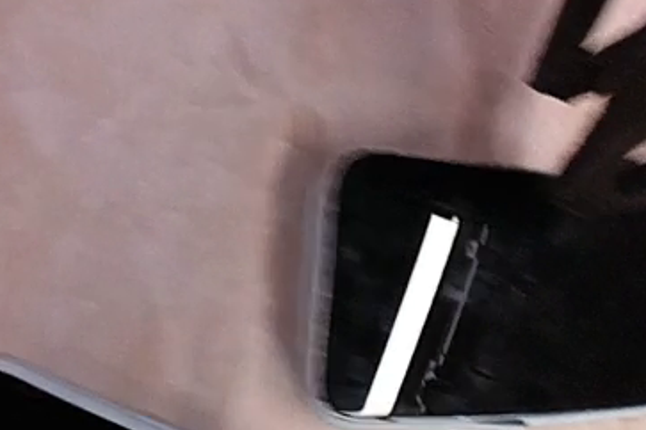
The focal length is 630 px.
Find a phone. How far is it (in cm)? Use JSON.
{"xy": [476, 301], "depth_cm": 17.3}
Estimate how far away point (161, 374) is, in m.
0.164
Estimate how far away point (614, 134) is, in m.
0.131
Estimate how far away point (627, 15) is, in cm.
21.8
